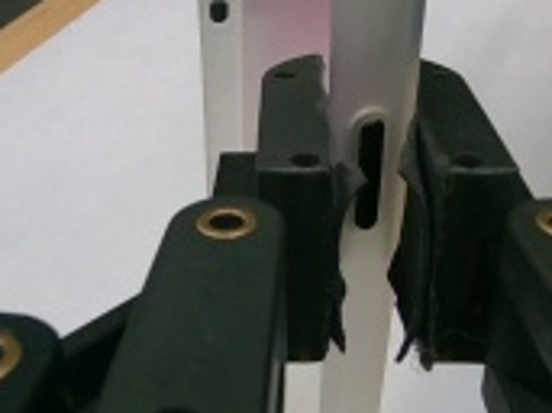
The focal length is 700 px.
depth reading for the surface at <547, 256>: 70 mm
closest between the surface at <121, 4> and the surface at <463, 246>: the surface at <463, 246>
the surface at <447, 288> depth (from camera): 86 mm
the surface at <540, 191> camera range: 297 mm
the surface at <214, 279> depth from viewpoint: 69 mm
